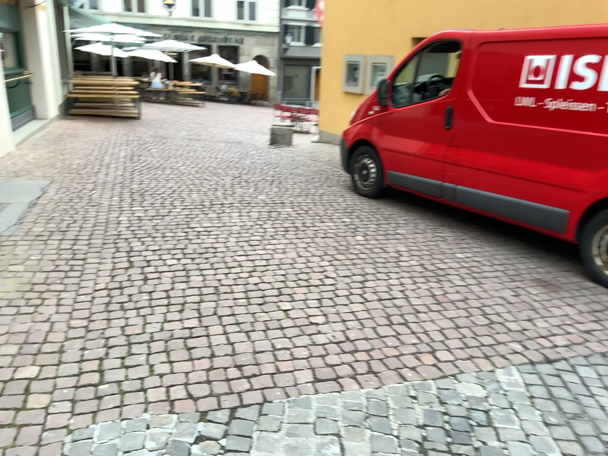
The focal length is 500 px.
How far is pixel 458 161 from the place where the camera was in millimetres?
4594

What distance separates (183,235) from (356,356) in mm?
2309

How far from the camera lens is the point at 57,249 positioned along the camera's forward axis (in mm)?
4043

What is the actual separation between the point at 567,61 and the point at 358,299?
93.9 inches

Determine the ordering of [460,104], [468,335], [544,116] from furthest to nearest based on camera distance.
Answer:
[460,104] > [544,116] > [468,335]

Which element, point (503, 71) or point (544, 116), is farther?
point (503, 71)

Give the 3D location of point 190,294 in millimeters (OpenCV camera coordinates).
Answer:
(-734, 446, 3395)

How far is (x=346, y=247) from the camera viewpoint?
4.41 meters

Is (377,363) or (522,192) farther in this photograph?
(522,192)

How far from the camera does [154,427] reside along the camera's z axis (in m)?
2.13

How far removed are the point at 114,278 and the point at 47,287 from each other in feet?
1.42

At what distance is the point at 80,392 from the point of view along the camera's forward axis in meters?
2.37

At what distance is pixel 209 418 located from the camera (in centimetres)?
221

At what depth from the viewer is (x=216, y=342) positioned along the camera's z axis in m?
2.82

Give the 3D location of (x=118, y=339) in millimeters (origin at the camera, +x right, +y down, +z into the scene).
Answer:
(-1006, 621, 2814)

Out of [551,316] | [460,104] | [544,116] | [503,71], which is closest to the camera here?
[551,316]

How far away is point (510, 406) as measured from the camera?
2.39 meters

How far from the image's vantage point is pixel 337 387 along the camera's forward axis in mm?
2469

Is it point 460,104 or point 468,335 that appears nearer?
point 468,335

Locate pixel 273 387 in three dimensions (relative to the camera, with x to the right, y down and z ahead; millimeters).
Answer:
(-126, 771, 2447)

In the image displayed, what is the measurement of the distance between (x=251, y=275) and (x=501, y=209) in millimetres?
2271

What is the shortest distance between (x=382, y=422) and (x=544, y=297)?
6.53 ft

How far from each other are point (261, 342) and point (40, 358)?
3.74ft
